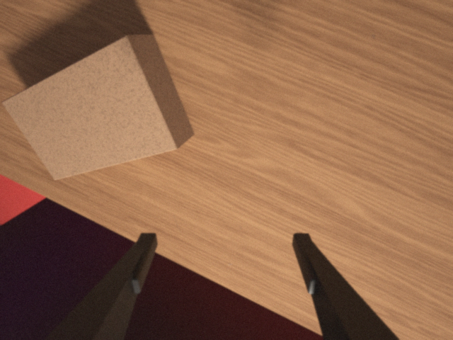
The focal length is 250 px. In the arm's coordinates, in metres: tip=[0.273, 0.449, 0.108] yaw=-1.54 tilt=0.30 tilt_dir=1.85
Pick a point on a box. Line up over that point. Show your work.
Box: pixel (103, 110)
Spot straight below the gripper: (259, 157)
Error right in the picture ≈ -0.124 m
Error up in the picture ≈ 0.043 m
Picture right, in the arm's axes = (cos(yaw), sin(yaw)) = (cos(-1.54), sin(-1.54)) = (0.031, -1.000)
Picture up, in the arm's axes = (-sin(yaw), cos(yaw)) = (1.000, 0.031)
Move = error right * picture right + error up * picture up = -0.124 * (0.031, -1.000) + 0.043 * (1.000, 0.031) = (0.039, 0.125) m
Target = tip + move = (0.273, 0.449) + (0.039, 0.125) = (0.312, 0.574) m
Length of the move = sqrt(0.039^2 + 0.125^2) = 0.131 m
Lined up already (within 0.02 m)? 0.131 >= 0.02, so no
